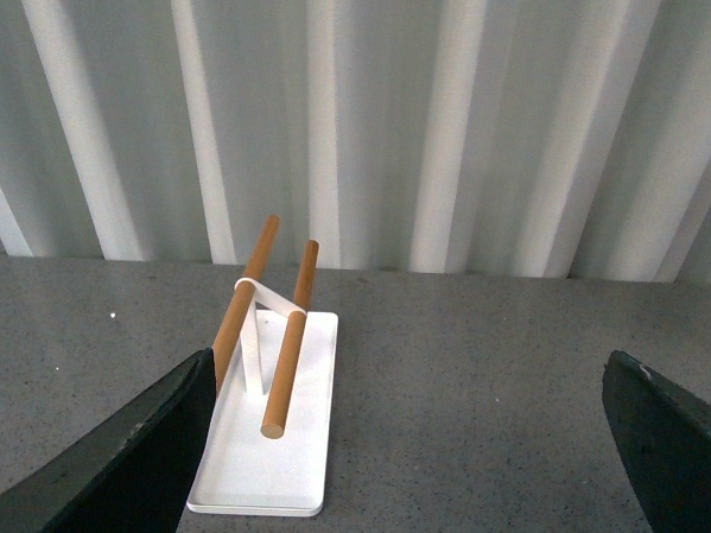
Input: Out of the surface at (569, 399) and the surface at (213, 405), which is closer in?
Output: The surface at (213, 405).
Input: Tell me if the surface at (65, 238) is nearer to the camera than 1000 mm.
Output: Yes.
Input: please estimate depth for the surface at (297, 327)
Output: Approx. 381 mm.
Input: Quick one: depth of the surface at (558, 277)?
Output: Approx. 691 mm.
Input: If I'm looking through this camera, how far away is the surface at (64, 4)?
Output: Approx. 494 mm.
Input: camera to the surface at (350, 506) distance pls
Output: Approx. 374 mm.
Input: How far apart, point to point, are the surface at (350, 506) and the surface at (64, 4)?
Output: Approx. 564 mm.
